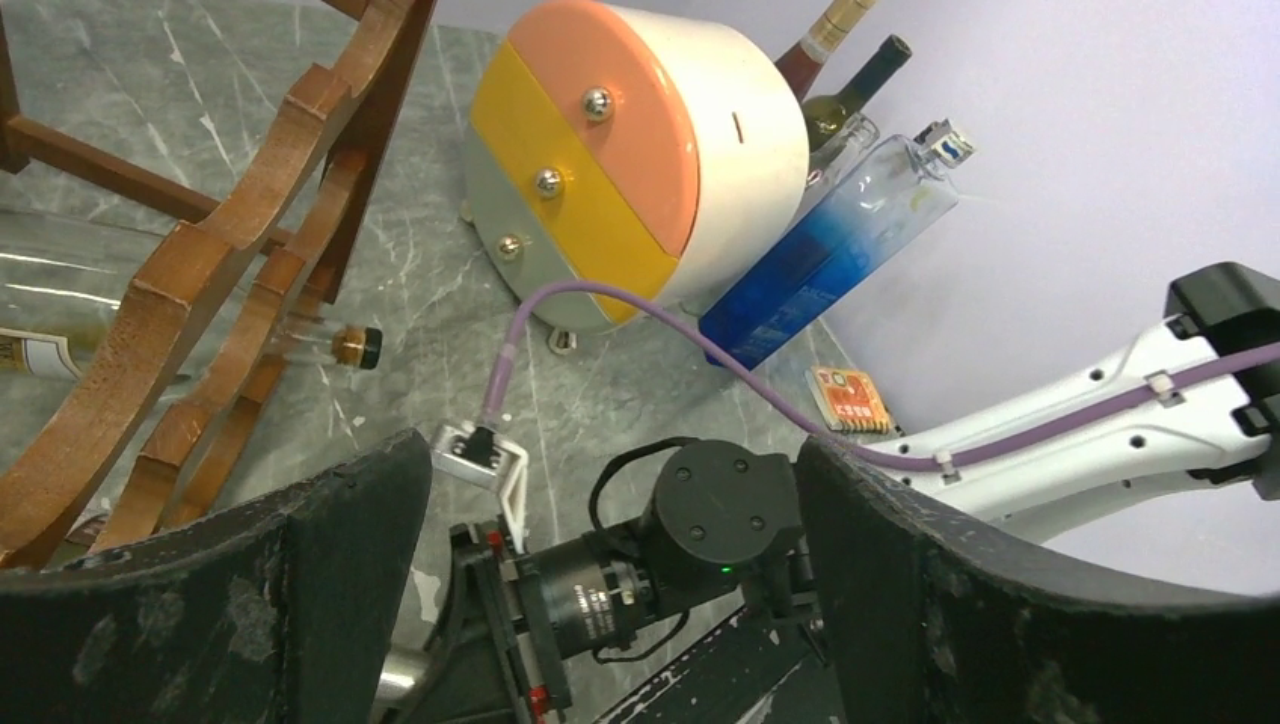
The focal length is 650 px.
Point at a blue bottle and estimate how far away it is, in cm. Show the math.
Pixel: (895, 195)
Endpoints: (812, 210), (868, 275)
Apparent size = sqrt((868 - 812)**2 + (275 - 210)**2) = 86 px
Actual size ~ 7.7 cm
Depth = focal length * actual size / apparent size = 650 * 7.7 / 86 = 58.2 cm
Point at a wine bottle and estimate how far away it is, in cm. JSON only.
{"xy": [802, 61], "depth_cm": 59.3}
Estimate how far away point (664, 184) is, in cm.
43.0
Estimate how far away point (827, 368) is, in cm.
78.0
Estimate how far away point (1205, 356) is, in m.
0.275
